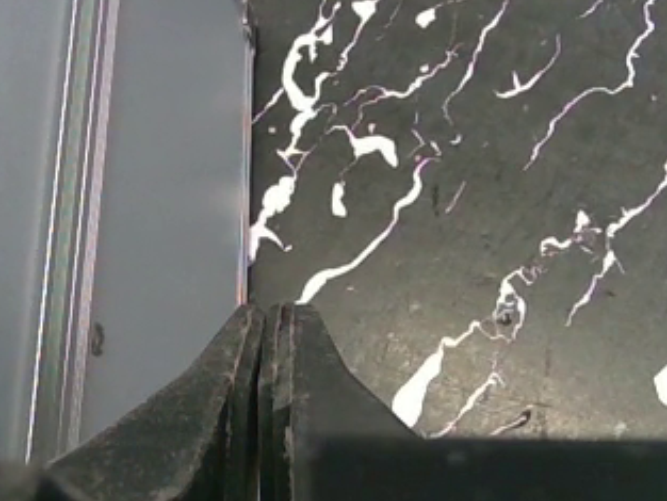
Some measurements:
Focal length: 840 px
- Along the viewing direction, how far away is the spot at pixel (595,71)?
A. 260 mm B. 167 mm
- A
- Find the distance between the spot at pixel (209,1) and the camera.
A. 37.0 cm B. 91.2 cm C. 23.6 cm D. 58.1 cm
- C
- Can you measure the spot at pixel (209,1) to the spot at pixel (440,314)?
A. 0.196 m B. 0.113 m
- B
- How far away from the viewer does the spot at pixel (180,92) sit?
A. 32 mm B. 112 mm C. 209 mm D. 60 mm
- C
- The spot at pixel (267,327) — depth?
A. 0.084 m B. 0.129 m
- B
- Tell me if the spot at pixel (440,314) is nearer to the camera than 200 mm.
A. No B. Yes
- A
